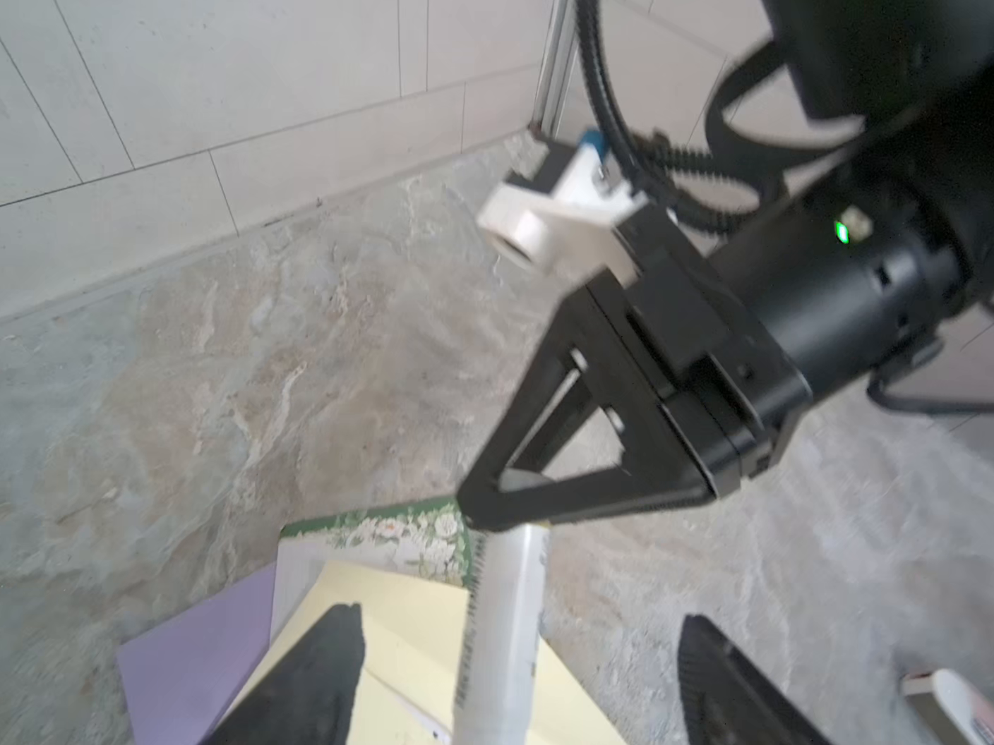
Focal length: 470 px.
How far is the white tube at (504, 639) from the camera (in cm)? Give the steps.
True size ≈ 2.2 cm
Endpoints: (470, 636), (538, 643)
Apparent size = sqrt((538 - 470)^2 + (643 - 636)^2) = 68 px
Distance from the camera = focal length * true size / apparent size = 470 * 2.2 / 68 = 15.2 cm
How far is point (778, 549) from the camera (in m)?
0.382
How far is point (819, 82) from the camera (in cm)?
12.0
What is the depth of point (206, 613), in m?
0.288
